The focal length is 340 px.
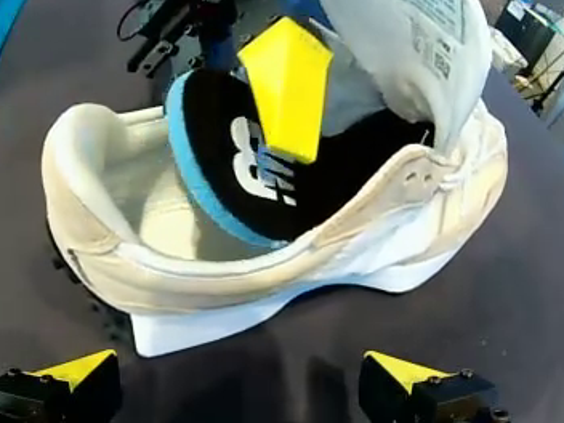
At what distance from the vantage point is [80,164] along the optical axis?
81 mm

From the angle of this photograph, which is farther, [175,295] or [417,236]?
[417,236]

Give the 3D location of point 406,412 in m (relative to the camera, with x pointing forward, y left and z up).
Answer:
(0.076, -0.035, -0.053)

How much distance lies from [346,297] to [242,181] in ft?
0.419

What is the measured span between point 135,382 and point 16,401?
4.28 inches

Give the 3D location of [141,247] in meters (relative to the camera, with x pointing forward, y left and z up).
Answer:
(0.094, 0.041, -0.011)

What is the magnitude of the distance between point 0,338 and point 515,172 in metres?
0.444

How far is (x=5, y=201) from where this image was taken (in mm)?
187

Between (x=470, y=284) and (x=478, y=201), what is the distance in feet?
0.229

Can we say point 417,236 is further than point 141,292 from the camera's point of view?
Yes

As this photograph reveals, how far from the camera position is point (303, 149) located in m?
0.097

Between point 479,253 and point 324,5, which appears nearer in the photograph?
point 324,5

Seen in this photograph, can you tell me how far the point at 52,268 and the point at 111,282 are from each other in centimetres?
10.9

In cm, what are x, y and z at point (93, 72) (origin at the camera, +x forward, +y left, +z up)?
(26.4, 17.2, 13.4)

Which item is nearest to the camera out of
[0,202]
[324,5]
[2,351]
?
[324,5]

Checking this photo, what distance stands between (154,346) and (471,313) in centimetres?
20.2

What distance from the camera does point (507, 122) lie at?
32.3 cm

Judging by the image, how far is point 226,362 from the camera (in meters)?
0.165

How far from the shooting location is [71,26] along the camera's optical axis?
30.8 centimetres

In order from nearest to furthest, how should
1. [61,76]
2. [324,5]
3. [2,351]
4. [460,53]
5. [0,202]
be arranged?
1. [460,53]
2. [324,5]
3. [2,351]
4. [0,202]
5. [61,76]

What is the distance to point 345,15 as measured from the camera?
4.55 inches

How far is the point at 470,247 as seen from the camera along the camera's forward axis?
0.226 metres

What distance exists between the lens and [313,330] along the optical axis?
18.1cm
